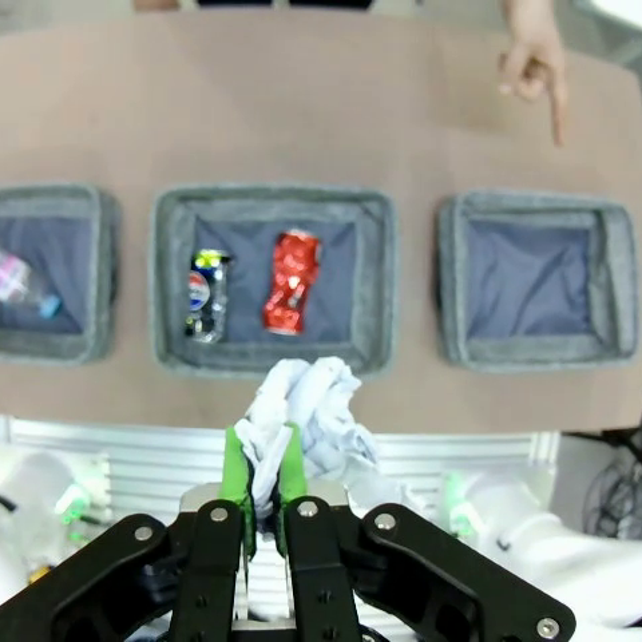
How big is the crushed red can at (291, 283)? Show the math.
True size: about 12.6 cm
Opposite edges: (283, 334), (301, 230)
Apparent size = sqrt((301 - 283)^2 + (334 - 230)^2) = 106 px
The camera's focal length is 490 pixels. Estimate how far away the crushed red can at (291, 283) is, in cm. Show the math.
Depth = focal length * true size / apparent size = 490 * 12.6 / 106 = 58.2 cm
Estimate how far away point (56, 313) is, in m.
0.640
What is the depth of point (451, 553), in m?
0.087
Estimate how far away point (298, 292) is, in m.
0.586
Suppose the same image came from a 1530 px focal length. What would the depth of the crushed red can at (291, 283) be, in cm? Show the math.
Depth = focal length * true size / apparent size = 1530 * 12.6 / 106 = 181.9 cm
